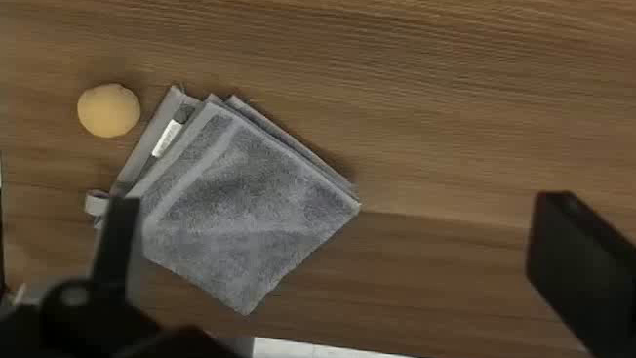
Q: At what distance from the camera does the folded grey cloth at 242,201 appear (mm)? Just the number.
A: 645
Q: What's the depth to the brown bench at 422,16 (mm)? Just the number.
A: 570
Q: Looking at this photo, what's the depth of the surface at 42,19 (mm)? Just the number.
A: 565
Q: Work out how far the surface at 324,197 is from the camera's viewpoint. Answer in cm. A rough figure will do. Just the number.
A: 64
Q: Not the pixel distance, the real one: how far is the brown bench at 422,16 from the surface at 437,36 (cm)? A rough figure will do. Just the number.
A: 2
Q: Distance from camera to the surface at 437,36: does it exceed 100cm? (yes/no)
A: No.
